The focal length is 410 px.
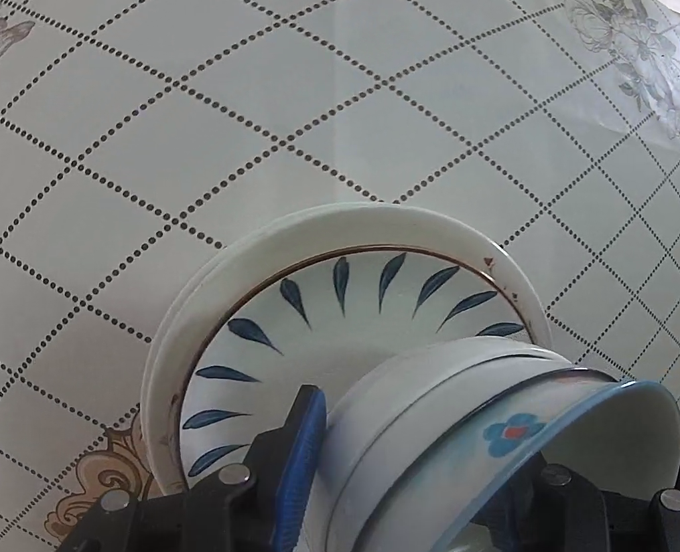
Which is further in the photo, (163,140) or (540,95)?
(540,95)

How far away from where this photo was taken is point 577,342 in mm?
245

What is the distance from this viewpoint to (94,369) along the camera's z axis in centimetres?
17.3

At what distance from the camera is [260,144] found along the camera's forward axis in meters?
0.182

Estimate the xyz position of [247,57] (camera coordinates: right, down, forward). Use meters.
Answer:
(-0.047, -0.104, 0.174)

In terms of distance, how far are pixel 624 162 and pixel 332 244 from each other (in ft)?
0.785

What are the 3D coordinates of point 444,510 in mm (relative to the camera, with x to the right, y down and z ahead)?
(18, 43, 64)

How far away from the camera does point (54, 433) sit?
0.552ft

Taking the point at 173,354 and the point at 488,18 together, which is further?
the point at 488,18

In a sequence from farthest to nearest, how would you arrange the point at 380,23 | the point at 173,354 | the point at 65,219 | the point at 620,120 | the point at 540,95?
the point at 620,120 > the point at 540,95 > the point at 380,23 > the point at 65,219 > the point at 173,354

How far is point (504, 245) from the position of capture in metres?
0.220

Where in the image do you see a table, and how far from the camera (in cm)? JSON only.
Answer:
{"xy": [189, 69], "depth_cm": 16.8}

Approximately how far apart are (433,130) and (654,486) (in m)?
0.189

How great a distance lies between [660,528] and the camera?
0.153 ft

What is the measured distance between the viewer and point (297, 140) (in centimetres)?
18.6

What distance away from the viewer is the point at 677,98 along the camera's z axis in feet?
0.837

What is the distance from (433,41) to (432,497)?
215 mm

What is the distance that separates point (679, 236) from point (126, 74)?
0.419m
